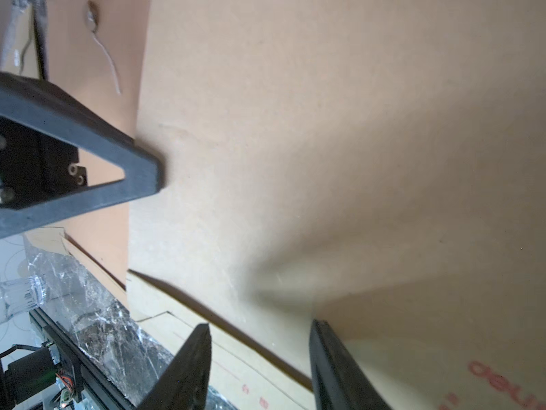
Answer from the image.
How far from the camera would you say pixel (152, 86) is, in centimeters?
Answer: 10.8 cm.
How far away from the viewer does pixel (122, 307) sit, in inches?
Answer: 9.6 in.
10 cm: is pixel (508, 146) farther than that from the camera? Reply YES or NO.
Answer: NO.
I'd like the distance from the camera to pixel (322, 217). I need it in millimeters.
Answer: 92 mm.
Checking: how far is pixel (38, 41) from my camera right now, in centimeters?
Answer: 30.1 cm.
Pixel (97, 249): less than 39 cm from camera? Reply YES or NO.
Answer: YES.
